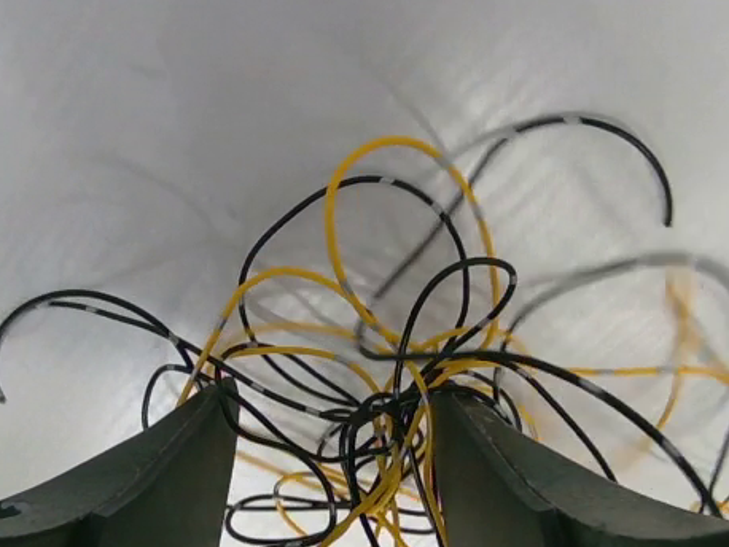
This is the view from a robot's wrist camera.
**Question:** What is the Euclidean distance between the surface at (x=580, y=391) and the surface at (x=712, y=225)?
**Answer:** Best guess: 55mm.

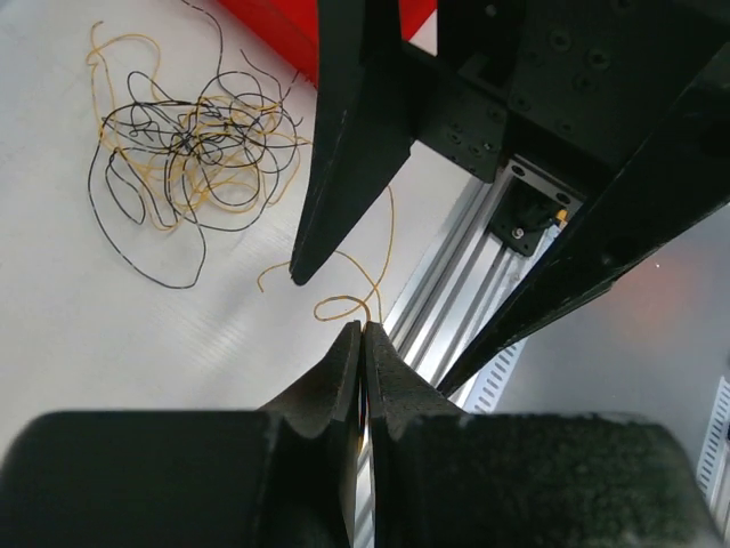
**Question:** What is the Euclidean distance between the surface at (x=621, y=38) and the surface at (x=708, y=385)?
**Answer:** Best guess: 744mm.

